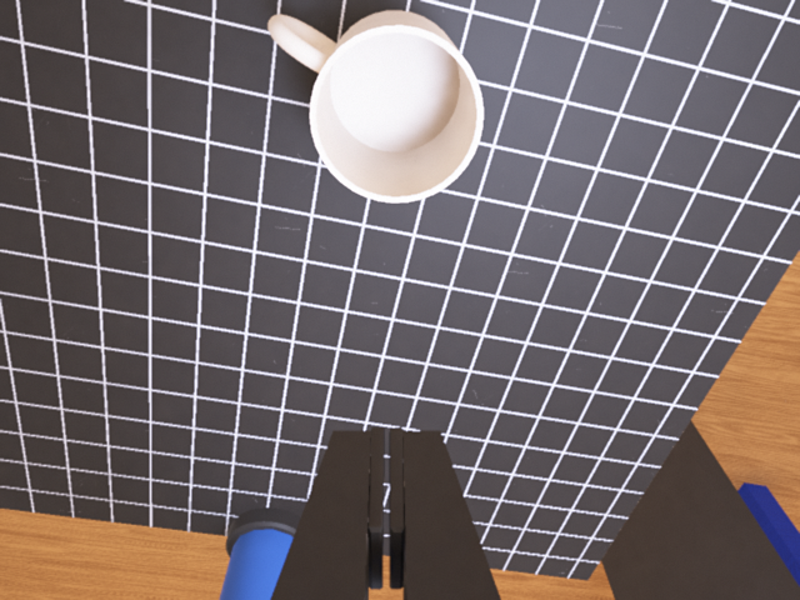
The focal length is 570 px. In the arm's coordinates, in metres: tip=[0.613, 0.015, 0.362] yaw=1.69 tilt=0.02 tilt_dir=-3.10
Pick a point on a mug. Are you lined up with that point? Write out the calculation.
Mug: pixel (389, 103)
Where the gripper would land: (388, 83)
Gap right in the picture ≈ 0.002 m
Gap up in the picture ≈ -0.012 m
Picture right, in the arm's axes = (cos(yaw), sin(yaw)) = (cos(1.69), sin(1.69)) = (-0.119, 0.993)
Picture up, in the arm's axes = (-sin(yaw), cos(yaw)) = (-0.993, -0.119)
Move = gap right * picture right + gap up * picture up = 0.002 * (-0.119, 0.993) + (-0.012) * (-0.993, -0.119) = (0.012, 0.003) m
New position = tip + move = (0.613, 0.015) + (0.012, 0.003) = (0.625, 0.018) m
Length of the move = sqrt(0.012^2 + 0.003^2) = 0.012 m
Lined up (within 0.02 m)? 0.012 < 0.02, so yes
